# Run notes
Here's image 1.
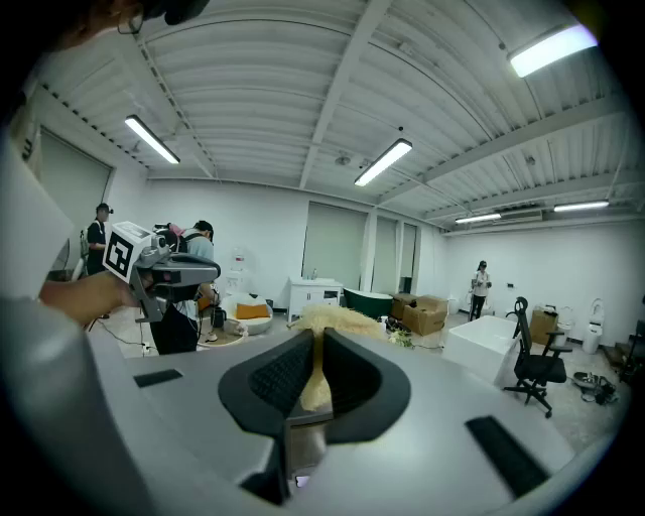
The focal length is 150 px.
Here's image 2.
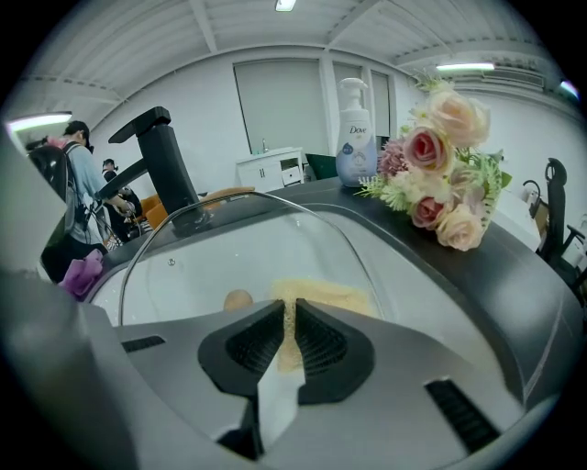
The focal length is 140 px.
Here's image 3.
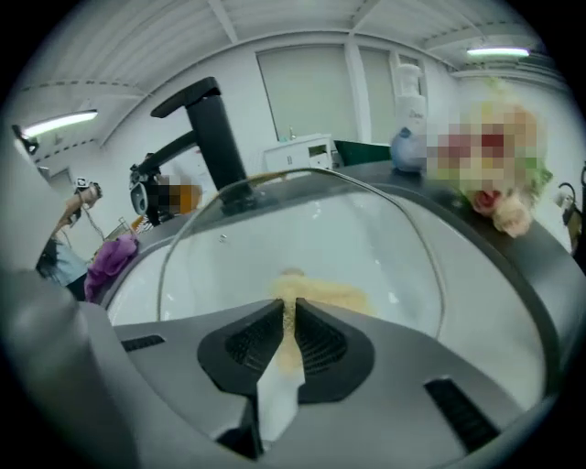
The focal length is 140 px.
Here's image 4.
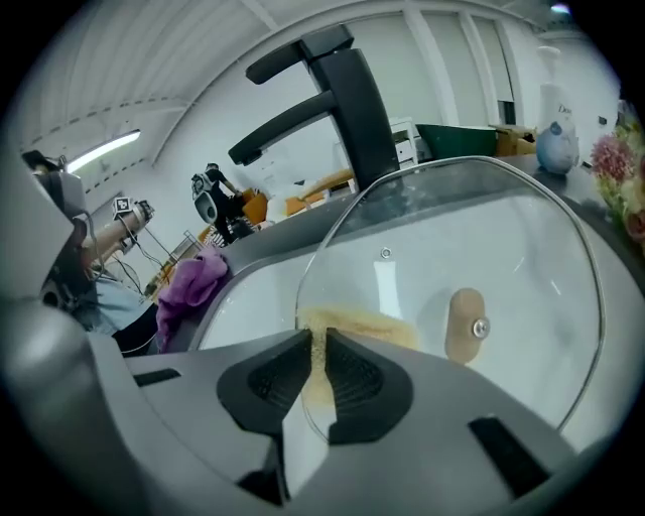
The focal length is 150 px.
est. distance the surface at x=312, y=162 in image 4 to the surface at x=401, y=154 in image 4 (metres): 1.37
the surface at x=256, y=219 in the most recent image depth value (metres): 2.47
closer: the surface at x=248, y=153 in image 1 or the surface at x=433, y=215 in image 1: surface at x=248, y=153 in image 1
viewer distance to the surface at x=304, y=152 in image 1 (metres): 2.11
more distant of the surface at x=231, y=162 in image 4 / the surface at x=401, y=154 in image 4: surface at x=231, y=162 in image 4
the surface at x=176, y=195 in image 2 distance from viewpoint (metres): 0.16
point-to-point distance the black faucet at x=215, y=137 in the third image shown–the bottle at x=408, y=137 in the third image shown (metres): 0.26
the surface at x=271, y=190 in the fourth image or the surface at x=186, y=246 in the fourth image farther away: surface at x=186, y=246 in the fourth image
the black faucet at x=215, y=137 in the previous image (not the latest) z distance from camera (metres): 0.14
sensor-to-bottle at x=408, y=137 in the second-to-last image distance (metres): 0.14
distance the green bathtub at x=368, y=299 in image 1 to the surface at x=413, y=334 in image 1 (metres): 1.12
